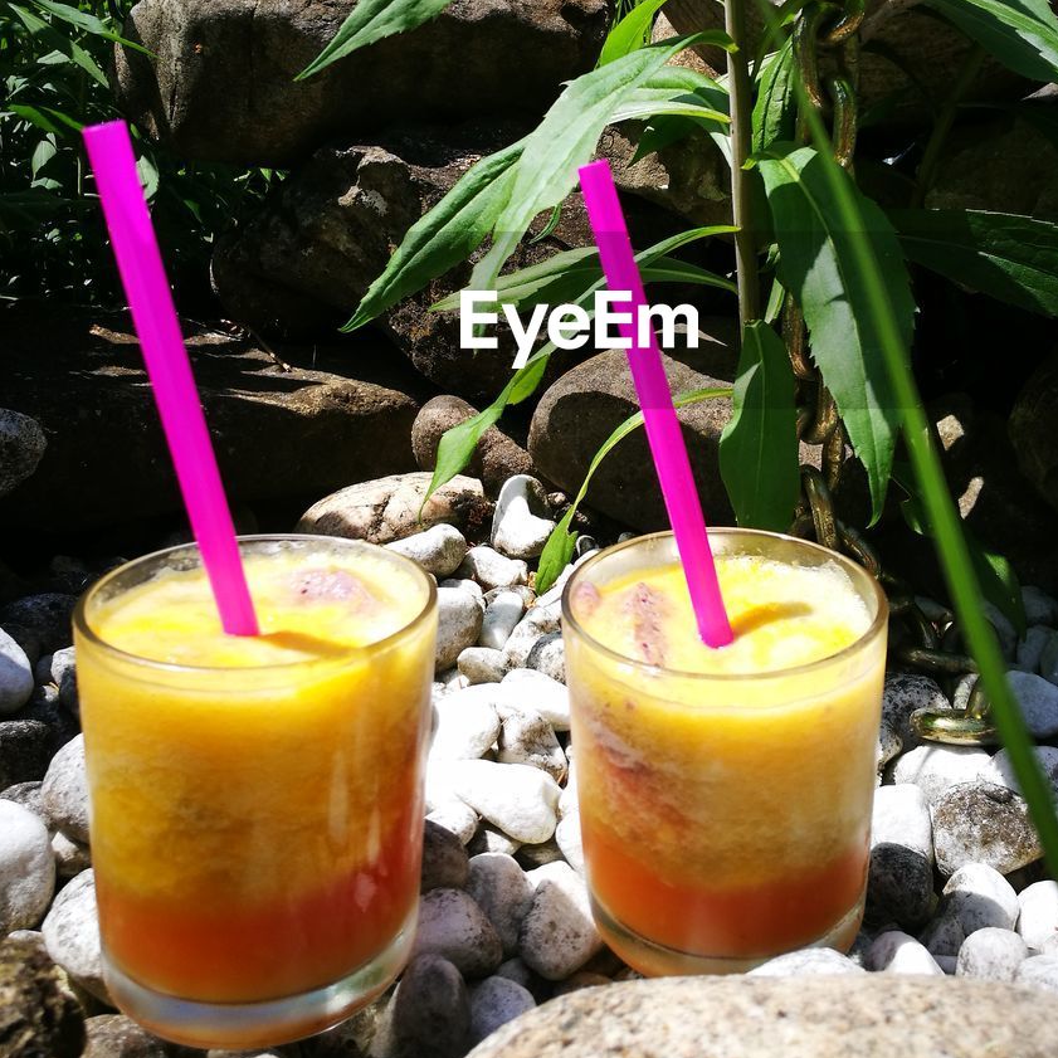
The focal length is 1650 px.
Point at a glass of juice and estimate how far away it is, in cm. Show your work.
Position in the image: (254, 784)
Edge pixels: (235, 1044), (273, 537)
Size in pixels = √((273 − 235)² + (1044 − 537)²) = 508 px
Actual size ≈ 10.6 cm
Distance = focal length × actual size ÷ size in pixels = 1650 × 10.6 ÷ 508 = 34.4 cm
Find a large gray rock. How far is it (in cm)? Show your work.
Position in the image: (300, 10)
Edge pixels: (116, 59), (604, 30)
Size in pixels = √((604 − 116)² + (59 − 30)²) = 489 px
Actual size ≈ 21.4 cm
Distance = focal length × actual size ÷ size in pixels = 1650 × 21.4 ÷ 489 = 72.2 cm
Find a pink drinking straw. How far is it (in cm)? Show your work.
Position in the image: (170, 371)
Edge pixels: (103, 125), (243, 632)
Size in pixels = √((243 − 103)² + (632 − 125)²) = 526 px
Actual size ≈ 11.2 cm
Distance = focal length × actual size ÷ size in pixels = 1650 × 11.2 ÷ 526 = 35.1 cm
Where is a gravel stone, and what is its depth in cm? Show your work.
Position in the image: (559, 924)
Edge pixels: (555, 979), (562, 863)
Size in pixels = √((562 − 555)² + (979 − 863)²) = 116 px
Actual size ≈ 2.8 cm
Distance = focal length × actual size ÷ size in pixels = 1650 × 2.8 ÷ 116 = 39.8 cm
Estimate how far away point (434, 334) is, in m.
0.69
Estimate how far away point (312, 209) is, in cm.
71.5
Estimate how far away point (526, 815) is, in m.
0.43
